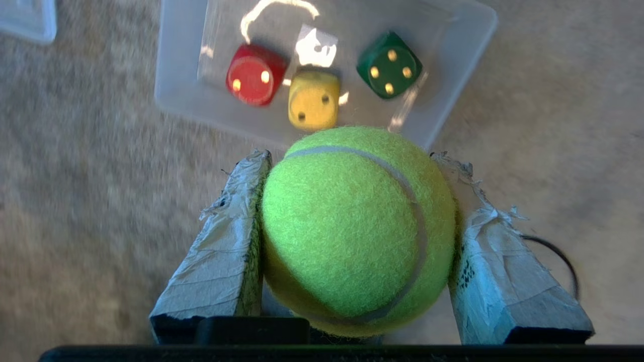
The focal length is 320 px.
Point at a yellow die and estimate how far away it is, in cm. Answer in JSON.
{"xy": [314, 96], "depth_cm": 32.4}
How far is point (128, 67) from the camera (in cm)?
37.1
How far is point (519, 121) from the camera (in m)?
0.377
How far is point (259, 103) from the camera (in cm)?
33.2
